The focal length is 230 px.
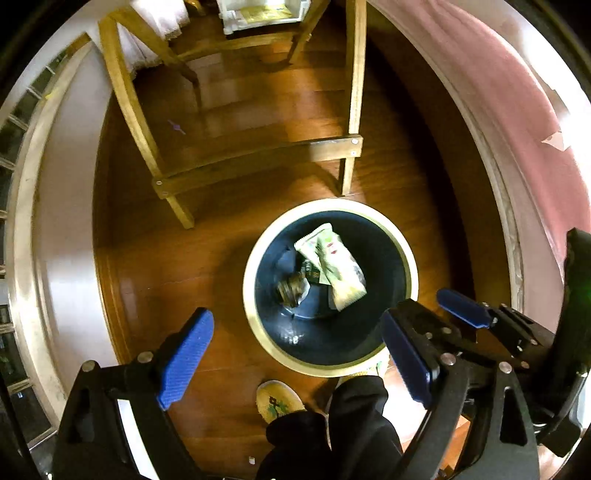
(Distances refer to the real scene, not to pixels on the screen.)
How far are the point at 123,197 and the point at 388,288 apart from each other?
0.692m

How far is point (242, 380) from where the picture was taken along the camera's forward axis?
497mm

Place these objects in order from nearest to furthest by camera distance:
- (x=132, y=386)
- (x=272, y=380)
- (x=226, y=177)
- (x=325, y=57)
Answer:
(x=132, y=386) → (x=226, y=177) → (x=272, y=380) → (x=325, y=57)

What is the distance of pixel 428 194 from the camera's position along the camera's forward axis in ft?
1.830

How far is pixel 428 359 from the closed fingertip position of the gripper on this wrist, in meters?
0.081

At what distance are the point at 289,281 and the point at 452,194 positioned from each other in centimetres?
53.3

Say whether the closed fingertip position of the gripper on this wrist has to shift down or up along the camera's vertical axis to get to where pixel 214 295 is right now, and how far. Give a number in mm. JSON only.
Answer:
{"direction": "down", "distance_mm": 71}

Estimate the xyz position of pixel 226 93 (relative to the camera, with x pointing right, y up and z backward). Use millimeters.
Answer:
(-207, 478, -553)

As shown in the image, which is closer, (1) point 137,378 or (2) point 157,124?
(1) point 137,378

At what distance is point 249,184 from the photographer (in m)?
0.527

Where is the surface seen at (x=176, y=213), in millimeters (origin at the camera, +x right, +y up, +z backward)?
(-255, 79, -439)

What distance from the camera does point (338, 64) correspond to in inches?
23.28

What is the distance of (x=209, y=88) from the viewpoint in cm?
55.1

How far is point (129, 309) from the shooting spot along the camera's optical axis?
47.9 centimetres

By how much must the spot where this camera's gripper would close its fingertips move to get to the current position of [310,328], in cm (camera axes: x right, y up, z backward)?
(3.3, -12.7, -32.2)

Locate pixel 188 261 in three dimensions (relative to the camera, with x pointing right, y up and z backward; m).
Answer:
(-0.255, -0.028, -0.505)

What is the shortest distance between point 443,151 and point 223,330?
2.483ft

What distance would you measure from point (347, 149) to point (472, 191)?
1.146 ft

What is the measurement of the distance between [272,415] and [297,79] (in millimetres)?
925

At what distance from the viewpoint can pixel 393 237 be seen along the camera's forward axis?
0.995ft

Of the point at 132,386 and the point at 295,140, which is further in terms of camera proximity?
the point at 295,140

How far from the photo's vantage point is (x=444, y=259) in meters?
0.548

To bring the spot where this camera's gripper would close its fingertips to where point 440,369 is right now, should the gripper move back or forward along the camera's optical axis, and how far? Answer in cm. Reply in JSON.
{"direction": "back", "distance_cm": 6.8}

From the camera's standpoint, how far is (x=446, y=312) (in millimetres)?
533

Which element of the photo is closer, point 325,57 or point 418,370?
point 418,370

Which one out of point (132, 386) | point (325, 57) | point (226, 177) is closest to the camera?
point (132, 386)

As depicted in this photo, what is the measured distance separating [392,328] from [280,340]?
0.239 meters
